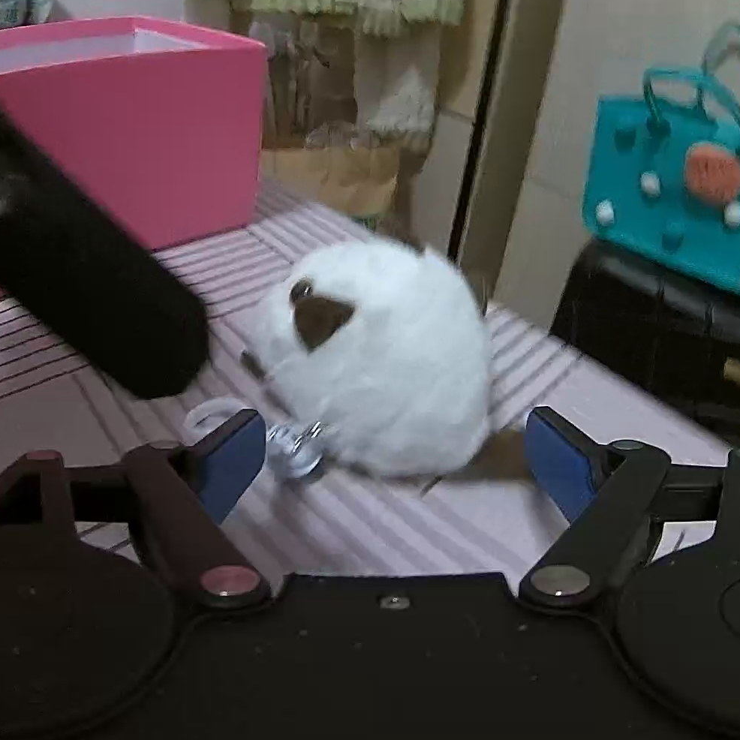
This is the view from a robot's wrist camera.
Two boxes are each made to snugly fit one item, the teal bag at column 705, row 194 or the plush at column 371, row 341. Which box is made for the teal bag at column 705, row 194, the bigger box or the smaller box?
The bigger box

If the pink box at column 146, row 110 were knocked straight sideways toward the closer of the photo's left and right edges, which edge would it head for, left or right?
Left

